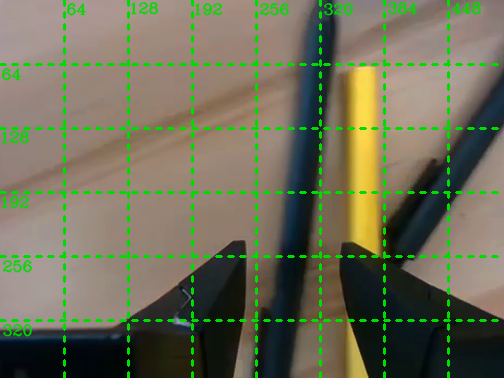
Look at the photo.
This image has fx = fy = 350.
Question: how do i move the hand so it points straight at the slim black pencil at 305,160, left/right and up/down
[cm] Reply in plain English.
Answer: Translate 0.5 cm right and 2.5 cm up.

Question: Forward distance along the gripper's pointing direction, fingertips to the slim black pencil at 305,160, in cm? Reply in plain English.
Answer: 2.4 cm from the fingertips.

